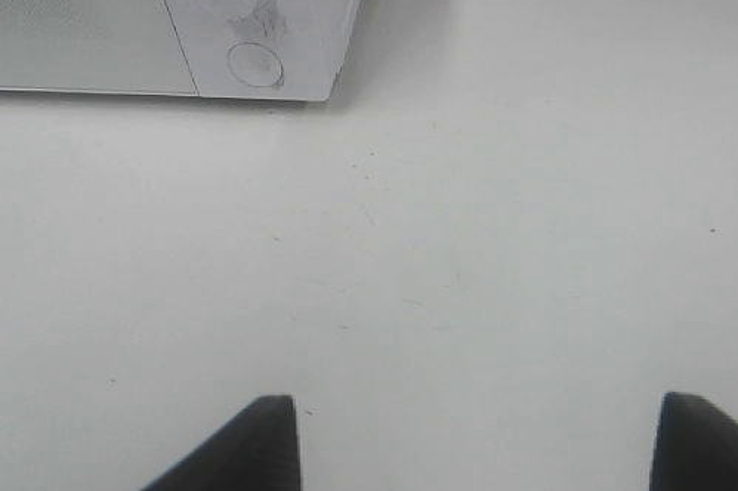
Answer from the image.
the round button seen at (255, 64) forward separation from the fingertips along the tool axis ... 41.5 cm.
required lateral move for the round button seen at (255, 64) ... Left.
